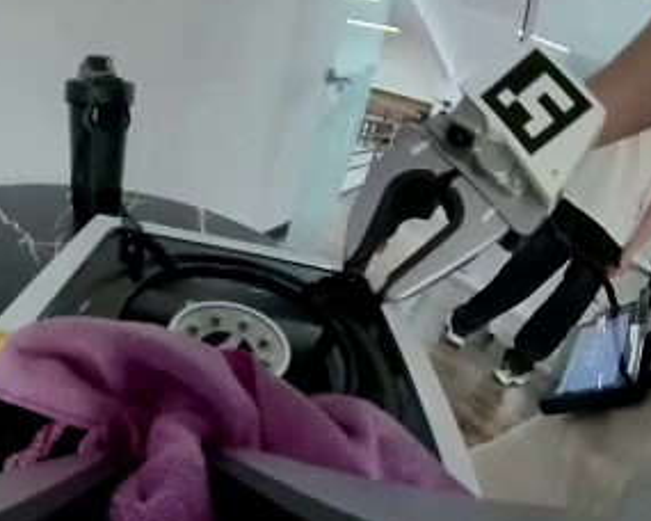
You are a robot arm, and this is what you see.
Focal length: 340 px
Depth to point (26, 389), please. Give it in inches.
I'd say 3.1 in.
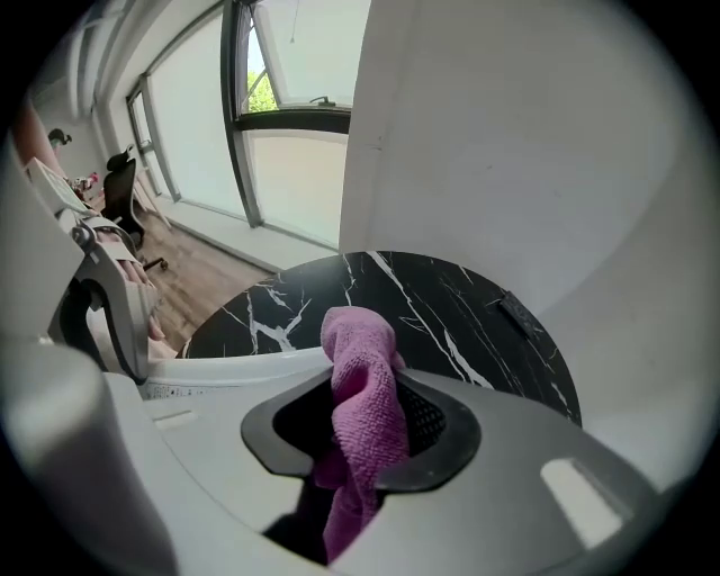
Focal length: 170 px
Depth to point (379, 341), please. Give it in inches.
I'd say 3.8 in.
